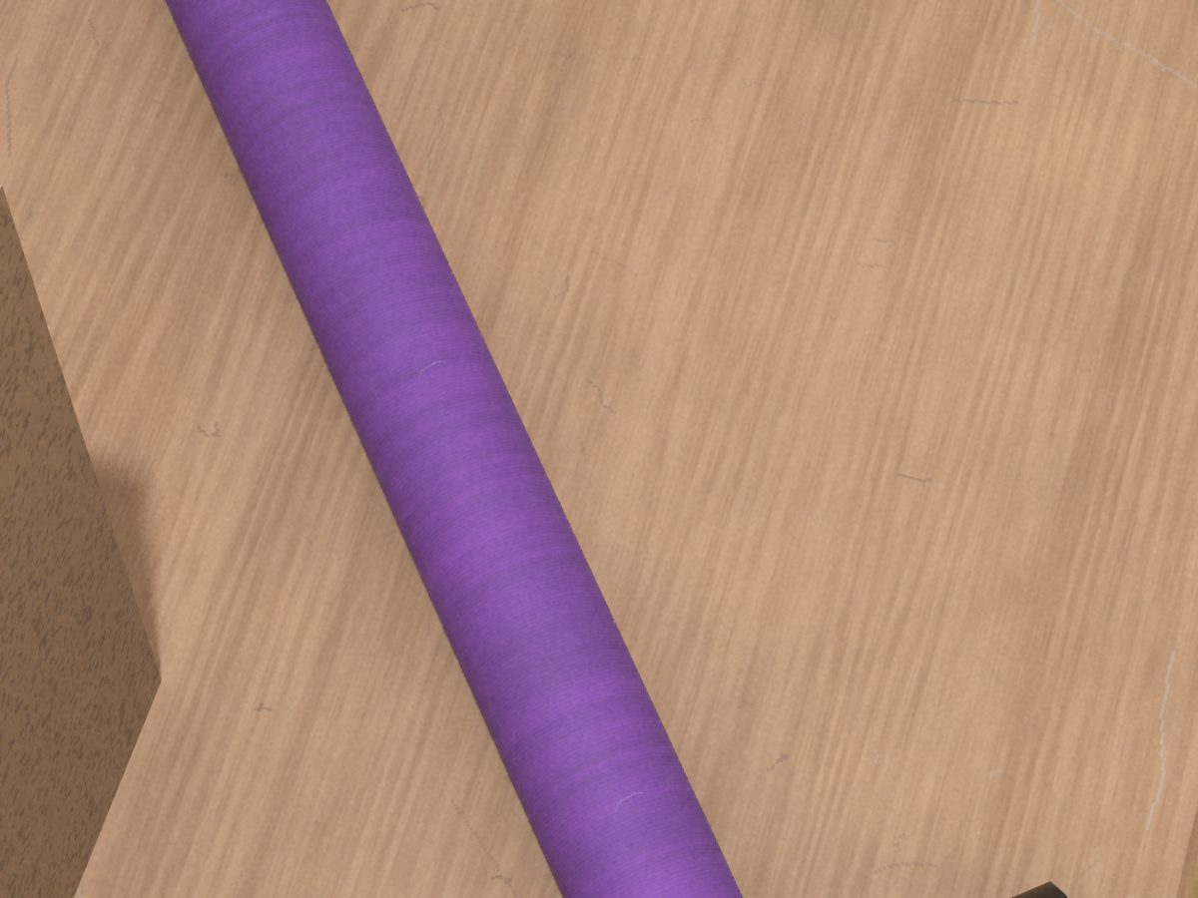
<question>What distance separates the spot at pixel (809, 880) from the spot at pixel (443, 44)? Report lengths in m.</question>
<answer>Roughly 0.160 m.</answer>
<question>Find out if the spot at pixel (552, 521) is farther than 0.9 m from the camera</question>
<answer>No.</answer>
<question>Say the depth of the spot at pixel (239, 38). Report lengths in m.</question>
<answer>Roughly 0.575 m.</answer>
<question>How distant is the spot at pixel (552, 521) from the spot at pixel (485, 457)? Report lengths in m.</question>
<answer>Roughly 0.014 m.</answer>
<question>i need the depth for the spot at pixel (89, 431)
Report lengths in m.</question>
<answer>Roughly 0.573 m.</answer>
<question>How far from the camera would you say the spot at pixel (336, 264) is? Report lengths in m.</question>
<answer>Roughly 0.559 m.</answer>
